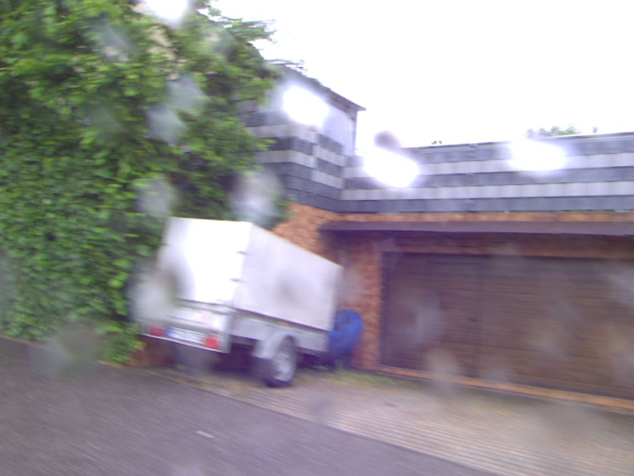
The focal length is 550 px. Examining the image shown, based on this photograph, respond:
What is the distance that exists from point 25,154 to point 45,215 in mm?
776

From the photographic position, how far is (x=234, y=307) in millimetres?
5736

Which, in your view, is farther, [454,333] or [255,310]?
[454,333]

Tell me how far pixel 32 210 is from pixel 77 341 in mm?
1510

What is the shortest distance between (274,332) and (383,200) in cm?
437

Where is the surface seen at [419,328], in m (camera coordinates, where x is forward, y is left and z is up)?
(9.59, -1.82, -1.54)

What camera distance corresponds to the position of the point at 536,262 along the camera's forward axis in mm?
8617

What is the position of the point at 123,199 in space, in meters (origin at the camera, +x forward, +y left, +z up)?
(6.03, 2.03, 0.38)

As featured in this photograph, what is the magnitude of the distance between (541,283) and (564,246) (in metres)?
0.73

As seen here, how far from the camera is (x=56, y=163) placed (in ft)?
20.5

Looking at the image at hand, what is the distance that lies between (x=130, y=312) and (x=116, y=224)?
3.17 ft

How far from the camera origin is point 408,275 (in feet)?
32.2

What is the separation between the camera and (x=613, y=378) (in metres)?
7.85

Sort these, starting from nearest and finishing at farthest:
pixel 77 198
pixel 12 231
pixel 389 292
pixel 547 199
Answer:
1. pixel 77 198
2. pixel 12 231
3. pixel 547 199
4. pixel 389 292

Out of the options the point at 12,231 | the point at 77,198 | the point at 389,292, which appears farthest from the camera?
the point at 389,292

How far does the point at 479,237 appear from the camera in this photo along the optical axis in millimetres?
8885

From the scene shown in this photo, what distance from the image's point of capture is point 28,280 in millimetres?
6622

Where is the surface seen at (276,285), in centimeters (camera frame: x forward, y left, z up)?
(629, 45, -52)

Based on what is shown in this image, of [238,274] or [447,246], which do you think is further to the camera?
[447,246]

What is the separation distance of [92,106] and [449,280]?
608 cm

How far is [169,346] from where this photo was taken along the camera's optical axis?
6.75m

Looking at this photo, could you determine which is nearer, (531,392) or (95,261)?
(95,261)

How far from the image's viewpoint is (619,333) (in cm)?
788
